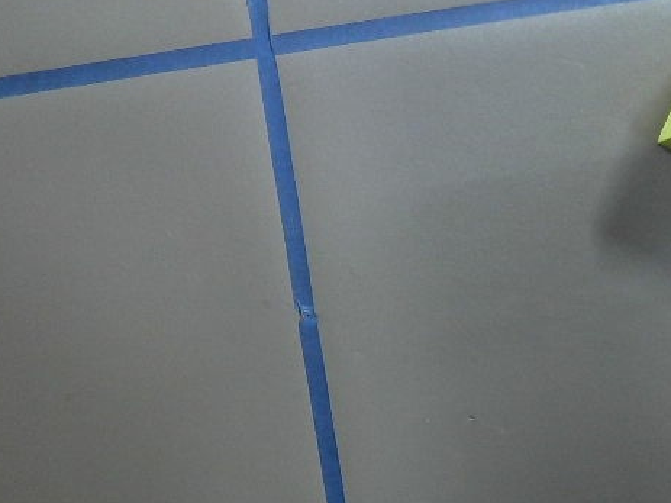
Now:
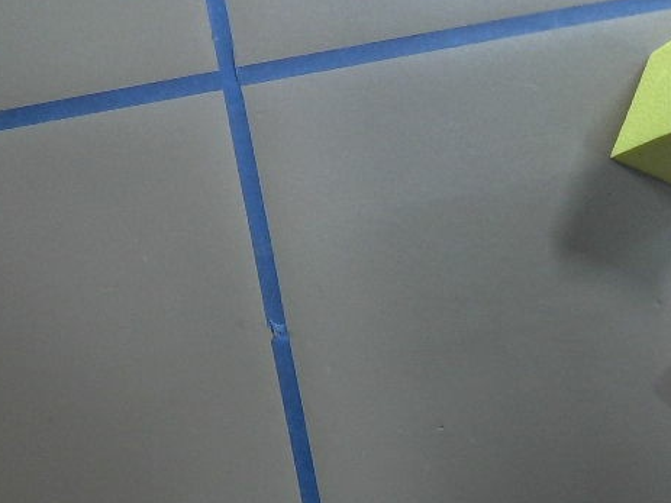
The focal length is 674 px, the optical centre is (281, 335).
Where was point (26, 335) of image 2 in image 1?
[44, 310]
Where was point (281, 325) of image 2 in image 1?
[310, 307]
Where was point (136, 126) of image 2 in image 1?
[164, 95]
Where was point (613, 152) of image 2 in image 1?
[661, 137]
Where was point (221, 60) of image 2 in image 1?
[254, 26]
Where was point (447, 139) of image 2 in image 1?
[488, 118]
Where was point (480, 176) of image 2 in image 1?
[521, 157]
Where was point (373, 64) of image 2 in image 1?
[414, 36]
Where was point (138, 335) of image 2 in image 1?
[160, 313]
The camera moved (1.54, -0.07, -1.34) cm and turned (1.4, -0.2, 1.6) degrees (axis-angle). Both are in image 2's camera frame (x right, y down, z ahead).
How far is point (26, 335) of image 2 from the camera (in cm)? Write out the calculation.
Match in image 1: (44, 310)
Lens distortion: small
With the camera's turn undone = (44, 310) rotated by (-1.4, 0.2, -1.6) degrees = (46, 333)
Shift in x = 46 - 26 = 20 px
Pixels from centre = 46 - 281 = -235 px
Depth = (focal length * move right - pixels from centre * move ahead) / shift = (674 * 1.54 - (-235) * (-1.34)) / 20 = (1037.96 - 314.9) / 20 = 723.06 / 20 = 36.2 cm
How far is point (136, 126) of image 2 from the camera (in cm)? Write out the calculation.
Match in image 1: (164, 95)
Lens distortion: small
With the camera's turn undone = (164, 95) rotated by (-1.4, 0.2, -1.6) degrees = (161, 117)
Shift in x = 161 - 136 = 25 px
Pixels from centre = 161 - 281 = -120 px
Depth = (focal length * move right - pixels from centre * move ahead) / shift = (674 * 1.54 - (-120) * (-1.34)) / 25 = (1037.96 - 160.8) / 25 = 877.16 / 25 = 35.1 cm
